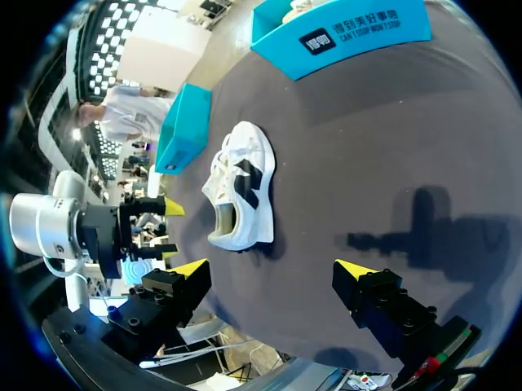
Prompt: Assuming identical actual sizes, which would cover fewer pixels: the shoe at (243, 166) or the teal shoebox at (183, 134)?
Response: the teal shoebox

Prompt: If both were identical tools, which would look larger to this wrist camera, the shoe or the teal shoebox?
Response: the shoe

